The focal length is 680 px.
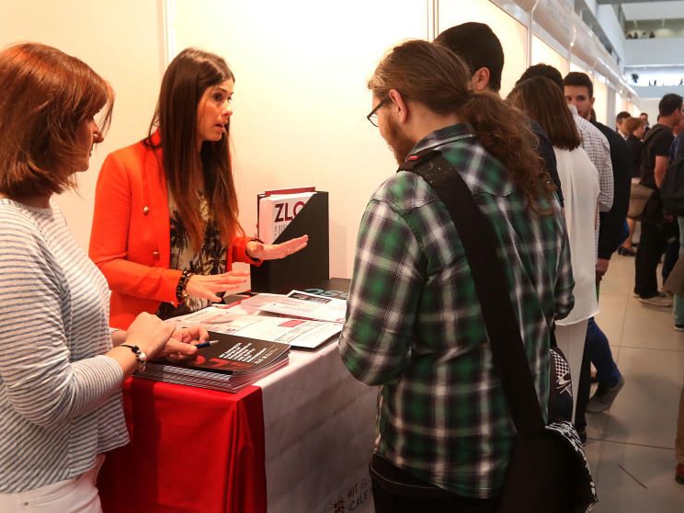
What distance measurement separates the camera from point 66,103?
1126mm

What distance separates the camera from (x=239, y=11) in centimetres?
261

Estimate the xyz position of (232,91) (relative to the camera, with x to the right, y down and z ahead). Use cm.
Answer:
(-32, -48, 198)

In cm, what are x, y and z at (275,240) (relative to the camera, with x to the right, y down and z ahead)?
(-24, -6, 243)

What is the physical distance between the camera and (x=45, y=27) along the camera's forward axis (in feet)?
6.57

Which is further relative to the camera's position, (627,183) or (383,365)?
(627,183)

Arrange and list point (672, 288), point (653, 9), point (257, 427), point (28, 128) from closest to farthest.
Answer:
point (28, 128) → point (257, 427) → point (672, 288) → point (653, 9)

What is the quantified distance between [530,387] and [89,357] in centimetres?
75

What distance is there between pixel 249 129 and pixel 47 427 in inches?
70.8

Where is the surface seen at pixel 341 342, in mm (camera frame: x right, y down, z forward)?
(0, 151, 1205)

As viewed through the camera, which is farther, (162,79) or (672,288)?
(672,288)

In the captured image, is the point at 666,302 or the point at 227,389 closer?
the point at 227,389

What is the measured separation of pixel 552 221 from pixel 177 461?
86cm

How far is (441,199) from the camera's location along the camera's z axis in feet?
3.65

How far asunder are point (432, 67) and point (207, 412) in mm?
752

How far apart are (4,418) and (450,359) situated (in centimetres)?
73

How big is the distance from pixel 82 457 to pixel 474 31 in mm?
1719

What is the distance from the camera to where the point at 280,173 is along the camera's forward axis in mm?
2978

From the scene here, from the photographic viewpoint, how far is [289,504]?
144 cm

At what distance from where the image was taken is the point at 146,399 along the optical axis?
4.39 feet

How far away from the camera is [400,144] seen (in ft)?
4.19

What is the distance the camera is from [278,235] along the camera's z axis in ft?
8.03

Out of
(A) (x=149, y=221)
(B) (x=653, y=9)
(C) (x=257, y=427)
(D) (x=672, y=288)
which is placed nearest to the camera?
(C) (x=257, y=427)
